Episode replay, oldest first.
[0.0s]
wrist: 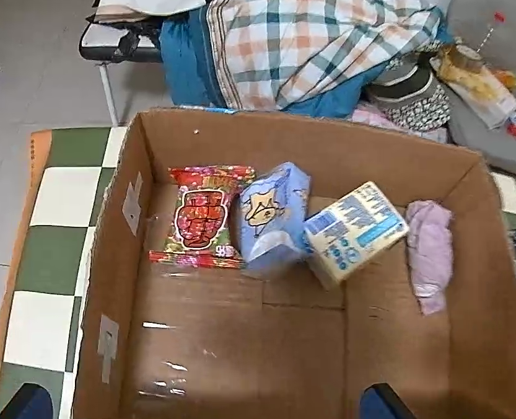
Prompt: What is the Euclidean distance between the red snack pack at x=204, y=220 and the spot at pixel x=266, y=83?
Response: 0.625 meters

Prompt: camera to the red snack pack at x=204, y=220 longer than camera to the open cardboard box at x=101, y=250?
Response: yes

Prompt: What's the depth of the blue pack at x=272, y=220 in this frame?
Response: 0.323 meters

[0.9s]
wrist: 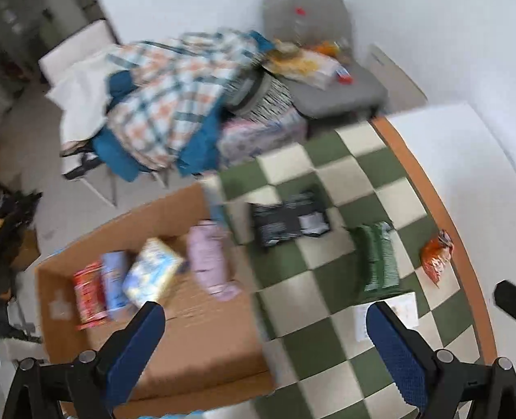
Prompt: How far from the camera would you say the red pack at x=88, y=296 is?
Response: 0.313 meters

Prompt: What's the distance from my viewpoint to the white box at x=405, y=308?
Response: 0.287 meters

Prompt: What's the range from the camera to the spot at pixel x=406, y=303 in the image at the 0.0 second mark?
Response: 0.348 meters

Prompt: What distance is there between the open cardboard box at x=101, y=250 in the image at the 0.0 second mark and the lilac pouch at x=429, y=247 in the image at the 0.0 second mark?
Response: 0.286 meters

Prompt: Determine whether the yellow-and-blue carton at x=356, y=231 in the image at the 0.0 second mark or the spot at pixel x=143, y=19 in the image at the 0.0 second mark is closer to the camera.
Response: the yellow-and-blue carton at x=356, y=231 in the image at the 0.0 second mark

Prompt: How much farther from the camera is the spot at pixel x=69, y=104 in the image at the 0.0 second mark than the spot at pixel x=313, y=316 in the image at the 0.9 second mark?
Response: 1.002 meters

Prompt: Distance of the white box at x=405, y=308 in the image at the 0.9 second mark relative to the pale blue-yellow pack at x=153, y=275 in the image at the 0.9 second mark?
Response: 0.352 meters

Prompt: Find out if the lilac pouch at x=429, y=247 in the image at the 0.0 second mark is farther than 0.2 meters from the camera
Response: yes

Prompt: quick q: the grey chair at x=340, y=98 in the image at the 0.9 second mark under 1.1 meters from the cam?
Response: yes

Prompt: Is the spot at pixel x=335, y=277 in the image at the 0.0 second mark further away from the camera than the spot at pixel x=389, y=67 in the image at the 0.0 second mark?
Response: no

